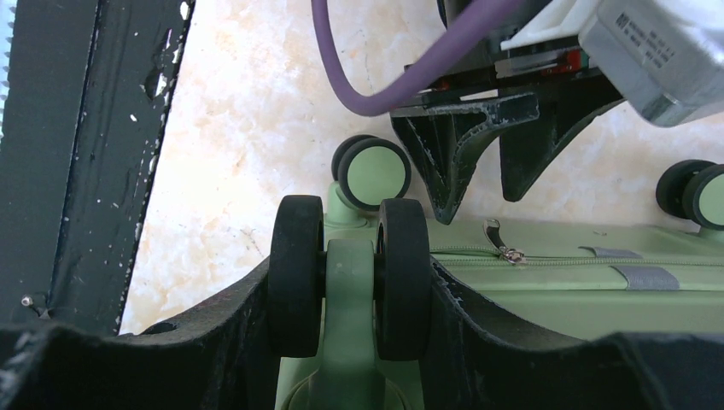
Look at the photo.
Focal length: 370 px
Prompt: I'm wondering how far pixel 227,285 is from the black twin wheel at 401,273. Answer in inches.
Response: approximately 11.1 inches

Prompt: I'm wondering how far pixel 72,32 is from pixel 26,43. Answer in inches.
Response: approximately 1.4 inches

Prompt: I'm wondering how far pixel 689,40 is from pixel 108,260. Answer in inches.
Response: approximately 15.8 inches

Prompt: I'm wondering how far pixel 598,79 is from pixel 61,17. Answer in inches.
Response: approximately 14.2 inches

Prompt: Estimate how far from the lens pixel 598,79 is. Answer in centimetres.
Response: approximately 17.3 centimetres

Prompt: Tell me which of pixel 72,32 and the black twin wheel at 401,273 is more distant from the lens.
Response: pixel 72,32

